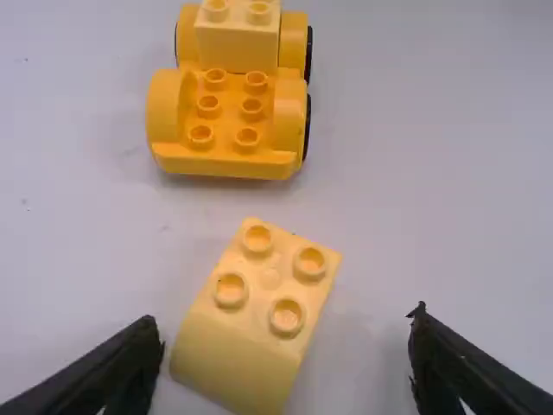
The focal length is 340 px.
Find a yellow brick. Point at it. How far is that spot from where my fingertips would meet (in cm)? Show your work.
Where the fingertips would meet: at (285, 333), depth ≈ 9.5 cm
Yellow brick: at (244, 336), depth ≈ 8.4 cm
Ahead = object depth - fingertip depth = 8.4 - 9.5 = -1.1 cm
Right of the fingertips ≈ -1.0 cm
Down from the fingertips ≈ -0.3 cm
Distance = √(ahead² + right² + down²) = √((-1.1)² + (-1.0)² + (-0.3)²) = 1.5 cm
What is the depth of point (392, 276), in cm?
11.7
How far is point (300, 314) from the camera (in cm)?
8.6
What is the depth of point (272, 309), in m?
0.09
